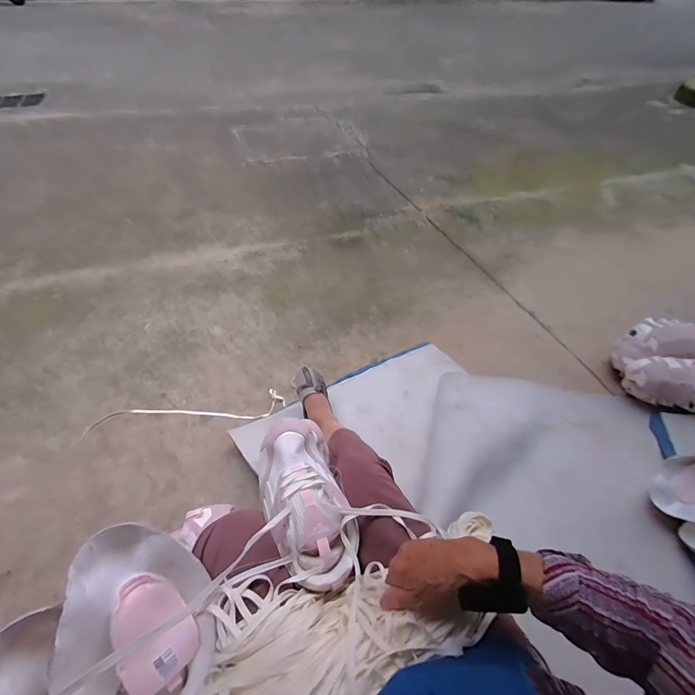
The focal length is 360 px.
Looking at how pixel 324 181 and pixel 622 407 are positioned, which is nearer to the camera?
pixel 622 407

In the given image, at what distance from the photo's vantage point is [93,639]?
40.2cm

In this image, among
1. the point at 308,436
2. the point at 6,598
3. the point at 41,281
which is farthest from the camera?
the point at 41,281

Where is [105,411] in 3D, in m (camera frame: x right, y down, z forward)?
(-0.754, 0.198, 1.119)

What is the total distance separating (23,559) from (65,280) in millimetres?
1193

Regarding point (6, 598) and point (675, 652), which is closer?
point (675, 652)

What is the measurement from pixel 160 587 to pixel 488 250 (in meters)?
1.873

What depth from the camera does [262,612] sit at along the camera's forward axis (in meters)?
0.436

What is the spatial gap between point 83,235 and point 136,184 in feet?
1.997

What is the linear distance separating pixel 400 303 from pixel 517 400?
627 mm

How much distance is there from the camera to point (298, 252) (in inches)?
69.88

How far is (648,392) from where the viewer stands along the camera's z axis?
1.104m

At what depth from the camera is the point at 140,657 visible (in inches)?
16.81

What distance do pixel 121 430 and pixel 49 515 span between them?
248 millimetres

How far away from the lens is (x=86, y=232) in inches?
73.01

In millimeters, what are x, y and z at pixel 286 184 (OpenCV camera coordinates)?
(-425, -1127, 2484)

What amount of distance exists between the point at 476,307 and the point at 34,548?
1.549m

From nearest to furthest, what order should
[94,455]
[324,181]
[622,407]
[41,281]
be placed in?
[94,455]
[622,407]
[41,281]
[324,181]

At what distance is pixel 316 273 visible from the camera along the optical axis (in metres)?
1.702

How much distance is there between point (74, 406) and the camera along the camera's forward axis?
1.141m

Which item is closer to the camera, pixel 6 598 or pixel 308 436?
pixel 308 436

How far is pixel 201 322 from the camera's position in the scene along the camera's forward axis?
139.3 cm

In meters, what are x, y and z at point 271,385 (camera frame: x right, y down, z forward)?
(-0.249, 0.124, 1.173)
